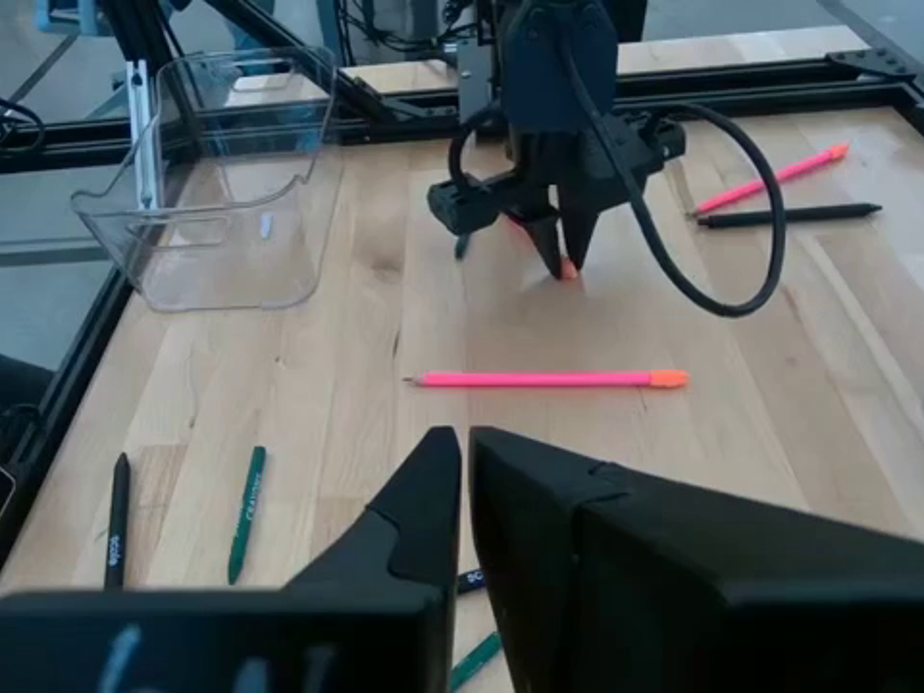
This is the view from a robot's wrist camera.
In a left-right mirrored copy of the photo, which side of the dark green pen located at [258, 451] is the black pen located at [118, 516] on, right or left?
right

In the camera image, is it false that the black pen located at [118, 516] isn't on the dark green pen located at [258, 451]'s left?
yes

